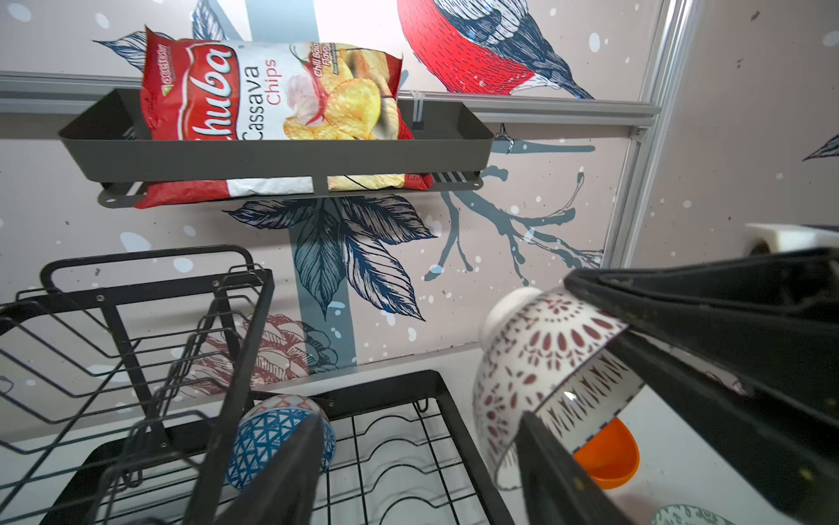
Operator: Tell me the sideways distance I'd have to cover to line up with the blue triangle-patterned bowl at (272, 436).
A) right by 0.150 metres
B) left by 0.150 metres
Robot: B
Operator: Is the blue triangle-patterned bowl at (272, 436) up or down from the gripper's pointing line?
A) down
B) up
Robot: A
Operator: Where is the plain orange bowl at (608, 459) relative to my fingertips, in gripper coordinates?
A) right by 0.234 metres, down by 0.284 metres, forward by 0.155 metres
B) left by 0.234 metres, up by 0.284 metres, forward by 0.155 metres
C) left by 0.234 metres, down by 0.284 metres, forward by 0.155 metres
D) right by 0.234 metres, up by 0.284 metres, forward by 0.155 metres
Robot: A
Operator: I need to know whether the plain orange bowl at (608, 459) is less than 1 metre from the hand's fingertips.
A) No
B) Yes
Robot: B
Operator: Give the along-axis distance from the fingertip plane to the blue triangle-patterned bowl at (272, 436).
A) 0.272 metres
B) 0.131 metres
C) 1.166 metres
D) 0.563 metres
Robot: B
